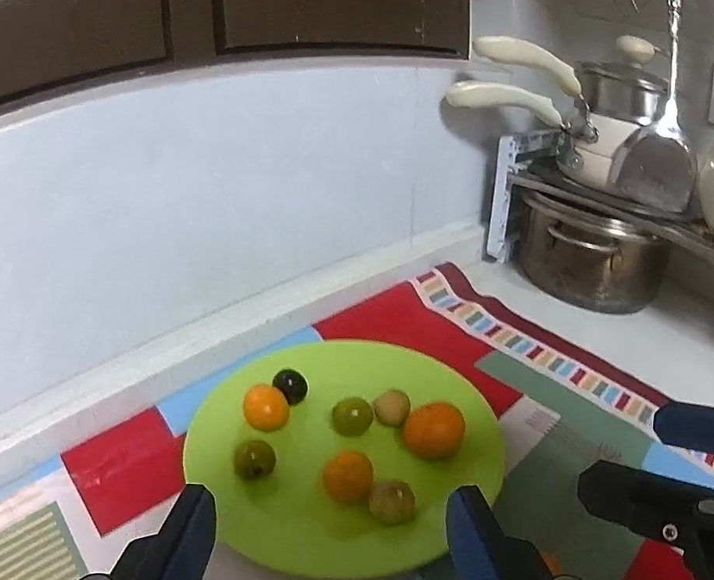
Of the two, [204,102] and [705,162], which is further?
[705,162]

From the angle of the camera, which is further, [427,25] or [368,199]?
[427,25]

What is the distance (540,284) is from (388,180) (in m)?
0.227

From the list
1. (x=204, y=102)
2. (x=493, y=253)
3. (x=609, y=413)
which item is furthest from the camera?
(x=493, y=253)

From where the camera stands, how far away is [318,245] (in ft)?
1.431

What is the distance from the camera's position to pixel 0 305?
0.819ft

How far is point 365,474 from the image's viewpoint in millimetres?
278

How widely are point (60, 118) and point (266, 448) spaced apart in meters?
0.252

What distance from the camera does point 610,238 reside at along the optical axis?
46.1 centimetres

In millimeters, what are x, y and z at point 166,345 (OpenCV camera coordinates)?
(-148, 40, 352)

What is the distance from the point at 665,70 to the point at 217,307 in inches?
21.43

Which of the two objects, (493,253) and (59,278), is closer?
(59,278)

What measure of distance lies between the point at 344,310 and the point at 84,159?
0.894ft

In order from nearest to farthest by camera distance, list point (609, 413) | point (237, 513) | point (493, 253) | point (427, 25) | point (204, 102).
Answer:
point (237, 513)
point (204, 102)
point (609, 413)
point (427, 25)
point (493, 253)

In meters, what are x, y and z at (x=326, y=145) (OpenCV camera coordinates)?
(-0.025, -0.125, 0.399)

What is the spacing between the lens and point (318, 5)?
409 mm

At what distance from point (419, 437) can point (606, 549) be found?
0.150 metres

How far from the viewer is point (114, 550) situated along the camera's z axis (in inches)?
9.53

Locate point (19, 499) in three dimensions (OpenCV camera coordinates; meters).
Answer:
(-0.242, 0.139, 0.255)

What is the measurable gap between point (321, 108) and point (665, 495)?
1.191ft

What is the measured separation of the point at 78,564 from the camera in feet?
0.748

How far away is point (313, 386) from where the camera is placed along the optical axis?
377mm

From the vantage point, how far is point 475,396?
351 millimetres
